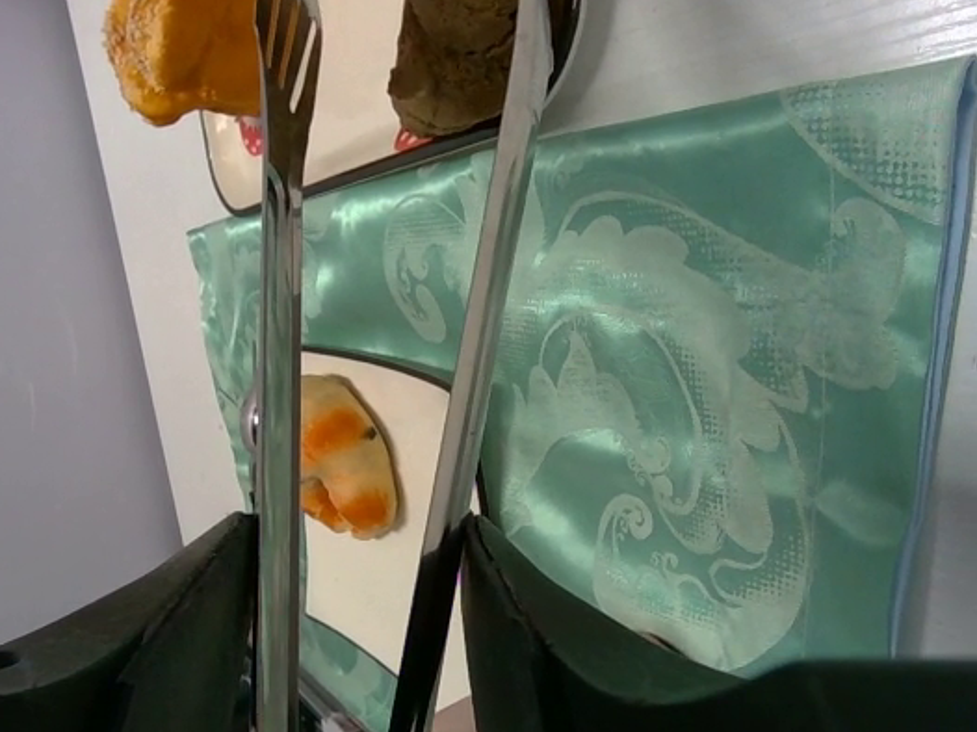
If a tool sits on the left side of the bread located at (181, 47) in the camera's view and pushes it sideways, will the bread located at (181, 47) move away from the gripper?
no
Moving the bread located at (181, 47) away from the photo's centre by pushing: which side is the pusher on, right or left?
right
